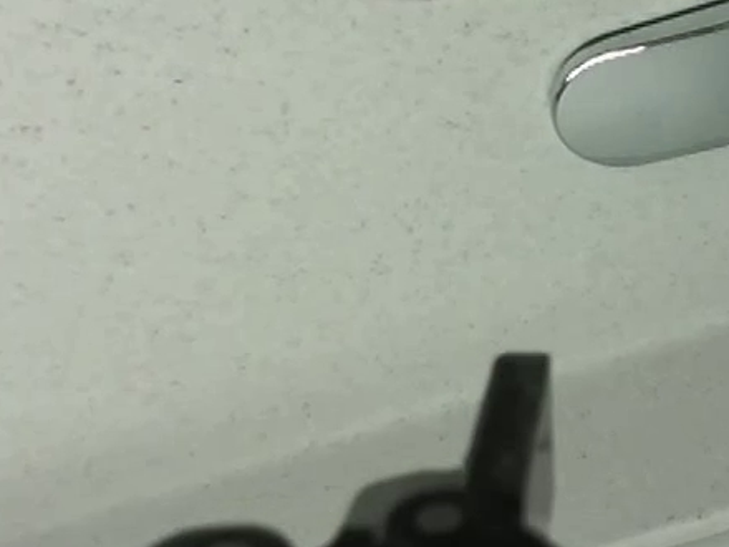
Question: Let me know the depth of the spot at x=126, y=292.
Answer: 52.9 cm

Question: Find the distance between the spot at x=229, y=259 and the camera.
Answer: 51.9 cm

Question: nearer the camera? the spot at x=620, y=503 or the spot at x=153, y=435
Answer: the spot at x=620, y=503

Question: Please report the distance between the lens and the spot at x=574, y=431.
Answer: 54.0 cm

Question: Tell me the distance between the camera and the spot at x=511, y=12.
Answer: 43.9 cm

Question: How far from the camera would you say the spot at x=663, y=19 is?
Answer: 43.9 cm

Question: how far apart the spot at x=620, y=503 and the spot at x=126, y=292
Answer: 22.0 cm

